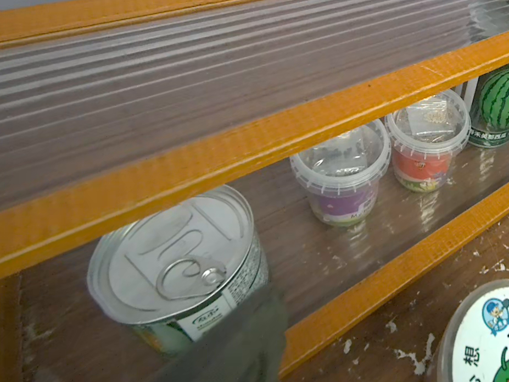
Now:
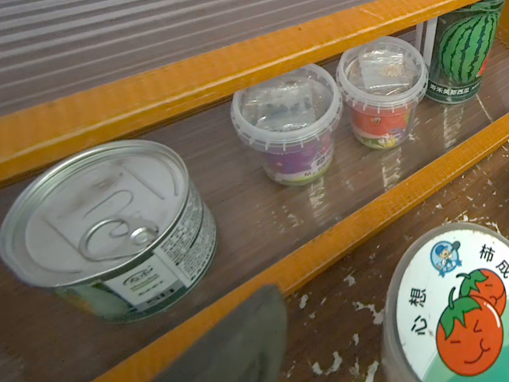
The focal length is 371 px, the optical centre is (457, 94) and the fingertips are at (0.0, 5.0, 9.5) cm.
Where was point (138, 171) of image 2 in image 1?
[207, 212]
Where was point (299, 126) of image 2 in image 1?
[352, 171]
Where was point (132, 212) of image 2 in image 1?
[202, 252]
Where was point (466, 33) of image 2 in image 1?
[508, 82]
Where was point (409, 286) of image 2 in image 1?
[463, 343]
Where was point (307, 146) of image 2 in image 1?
[359, 191]
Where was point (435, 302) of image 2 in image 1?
[488, 361]
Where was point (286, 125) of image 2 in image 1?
[340, 170]
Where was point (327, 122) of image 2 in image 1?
[378, 167]
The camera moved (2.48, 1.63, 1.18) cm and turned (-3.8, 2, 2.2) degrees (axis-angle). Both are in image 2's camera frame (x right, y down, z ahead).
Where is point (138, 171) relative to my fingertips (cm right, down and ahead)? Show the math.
Match in image 1: (207, 212)
Lens distortion: small
Without the rotation = (207, 212) rotated by (3.8, -2, -2.2) degrees = (197, 198)
Shift in x = 197 - 138 = 59 px
Pixels from centre = 197 - 457 = -260 px
Depth = (focal length × move right - pixels from centre × move ahead) / shift = (371 × 2.48 - (-260) × 1.18) / 59 = (920.08 - (-306.8)) / 59 = 1226.88 / 59 = 20.8 cm
Right of the camera ≈ -17.9 cm
Down from the camera ≈ 4.1 cm
From the fingertips = (right, down, depth) - fingertips = (-17.9, 4.1, 20.8) - (0.0, 5.0, 9.5) = (-17.9, -0.9, 11.3) cm
If I closed now, would that point be between the fingertips? no
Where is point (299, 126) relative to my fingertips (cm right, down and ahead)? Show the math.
Match in image 1: (352, 171)
Lens distortion: small
Without the rotation = (352, 171) rotated by (3.8, -2, -2.2) degrees = (342, 151)
Shift in x = 342 - 299 = 43 px
Pixels from centre = 342 - 457 = -115 px
Depth = (focal length × move right - pixels from centre × move ahead) / shift = (371 × 2.48 - (-115) × 1.18) / 43 = (920.08 - (-135.7)) / 43 = 1055.78 / 43 = 24.6 cm
Right of the camera = (x - centre x) × depth / focal length = (299 - 457) × 24.6 / 371 = -10.5 cm
Down from the camera = (y - centre y) × depth / focal length = (126 - 94) × 24.6 / 371 = 2.1 cm
From the fingertips = (right, down, depth) - fingertips = (-10.5, 2.1, 24.6) - (0.0, 5.0, 9.5) = (-10.5, -2.9, 15.1) cm
If I closed now, would that point be between the fingertips? no
